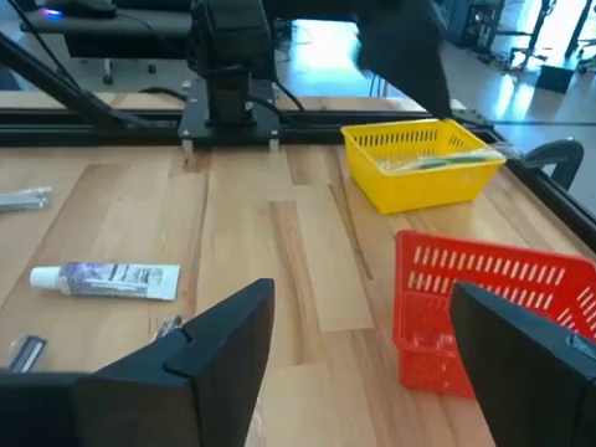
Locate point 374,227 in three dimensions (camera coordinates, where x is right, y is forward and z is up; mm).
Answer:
(78, 403, -4)

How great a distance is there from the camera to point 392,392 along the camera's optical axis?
26.1cm

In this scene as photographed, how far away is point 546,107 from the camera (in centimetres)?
313.2

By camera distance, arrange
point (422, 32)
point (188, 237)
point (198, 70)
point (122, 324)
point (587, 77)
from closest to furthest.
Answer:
point (422, 32)
point (122, 324)
point (188, 237)
point (198, 70)
point (587, 77)

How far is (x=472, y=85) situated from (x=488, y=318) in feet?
12.96

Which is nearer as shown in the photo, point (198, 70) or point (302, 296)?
point (302, 296)

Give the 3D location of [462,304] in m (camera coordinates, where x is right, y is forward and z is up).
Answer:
(0.041, 0.096, -0.020)

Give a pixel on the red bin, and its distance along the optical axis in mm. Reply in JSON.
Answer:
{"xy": [512, 262], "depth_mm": 300}

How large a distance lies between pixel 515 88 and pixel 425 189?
3.75 metres

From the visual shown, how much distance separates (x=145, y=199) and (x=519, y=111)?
336.5 centimetres

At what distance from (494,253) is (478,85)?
3.75 meters

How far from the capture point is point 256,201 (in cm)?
43.2

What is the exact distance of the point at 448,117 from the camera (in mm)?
318

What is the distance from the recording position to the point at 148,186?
17.56 inches

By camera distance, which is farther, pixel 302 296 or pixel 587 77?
pixel 587 77

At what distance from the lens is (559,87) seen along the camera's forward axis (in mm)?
3484

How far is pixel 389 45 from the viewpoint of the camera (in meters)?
0.27

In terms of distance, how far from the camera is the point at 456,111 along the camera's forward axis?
0.61m
